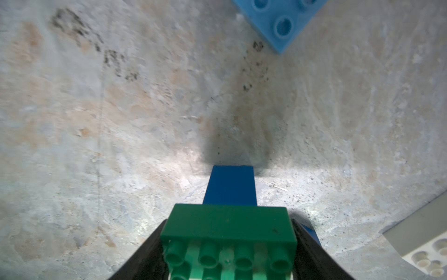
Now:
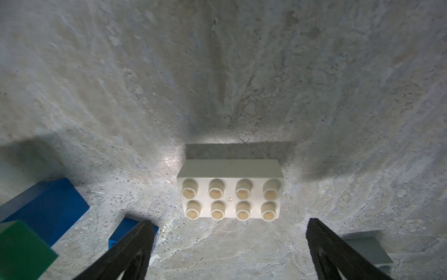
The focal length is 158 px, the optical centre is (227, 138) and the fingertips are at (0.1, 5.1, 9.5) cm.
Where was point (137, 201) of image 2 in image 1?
[314, 203]
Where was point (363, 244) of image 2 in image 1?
out of view
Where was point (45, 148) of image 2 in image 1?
[263, 137]
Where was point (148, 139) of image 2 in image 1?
[375, 149]
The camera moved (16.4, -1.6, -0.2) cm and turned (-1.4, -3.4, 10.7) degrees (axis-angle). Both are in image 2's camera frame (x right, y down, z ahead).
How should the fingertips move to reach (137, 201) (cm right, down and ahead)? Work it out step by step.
In image 1: (314, 203)
Lens distortion: small
Without the rotation = (314, 203) rotated by (1.4, 3.4, -10.7) degrees = (336, 182)
Parallax in x = 336 - 137 = 199 px
Pixels from centre = 336 - 227 = 109 px
Depth = (focal length · move right - pixels from centre · move ahead) / parallax = (158 · 16.4 - 109 · (-0.2)) / 199 = (2591.2 - (-21.8)) / 199 = 2613 / 199 = 13.1 cm
Right of the camera ≈ -7.6 cm
Down from the camera ≈ 4.9 cm
Offset = (right, down, depth) - fingertips = (-7.6, 4.9, 13.1) - (0.1, 5.1, 9.5) = (-7.7, -0.2, 3.6) cm
Between the fingers? no
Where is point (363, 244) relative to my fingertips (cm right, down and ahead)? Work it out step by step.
In image 1: out of view, so can't triangulate
Depth ≈ 12.9 cm
Right of the camera ≈ 11.2 cm
Down from the camera ≈ 8.2 cm
Offset = (right, down, depth) - fingertips = (11.2, 8.2, 12.9) - (0.1, 5.1, 9.5) = (11.1, 3.1, 3.4) cm
Between the fingers? no
